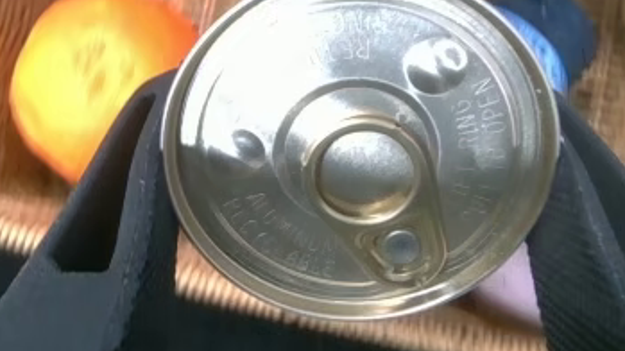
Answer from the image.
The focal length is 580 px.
the can near <364, 136> how wide
A) 0.03 m
B) 0.13 m
C) 0.06 m
C) 0.06 m
Give me the range from the camera to the can near <364, 136>.
A) 0.05 m
B) 0.09 m
B) 0.09 m
